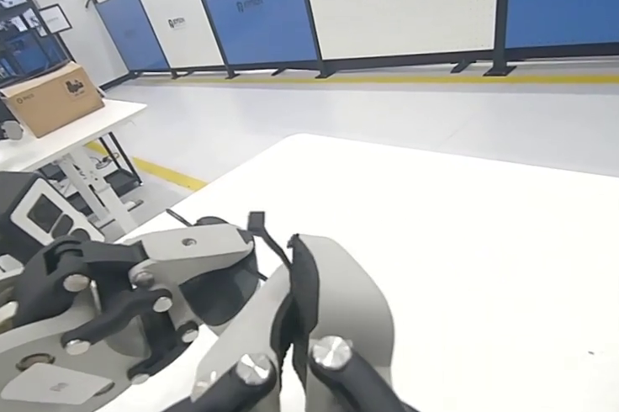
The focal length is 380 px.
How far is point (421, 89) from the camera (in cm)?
218.9
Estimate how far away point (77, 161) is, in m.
1.603
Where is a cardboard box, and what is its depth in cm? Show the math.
Location: (46, 103)
Opposite edges: (15, 115), (91, 80)
Apparent span = sqrt((91 - 15)**2 + (115 - 80)**2) = 84 px
Real span ~ 29.6 cm
Depth = focal length * real span / apparent span = 380 * 29.6 / 84 = 133.9 cm
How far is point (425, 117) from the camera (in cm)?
193.6
